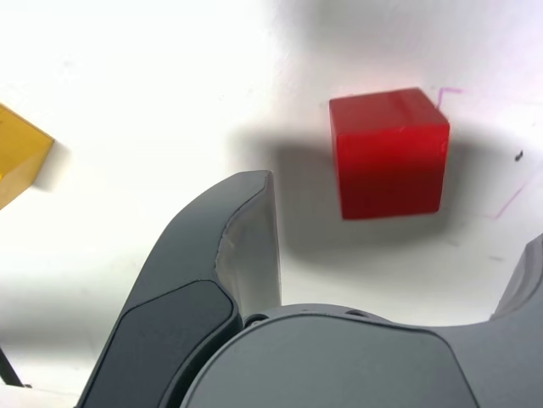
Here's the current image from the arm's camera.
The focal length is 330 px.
If the arm slides the yellow cube at column 25, row 144 to the right in the image, does that move it toward or away from the red cube at column 391, row 135?
Answer:
toward
A lid slides in horizontally and hides the yellow cube at column 25, row 144 only after hiding the red cube at column 391, row 135. From which side of the image does it enter: left or right?
Answer:
right
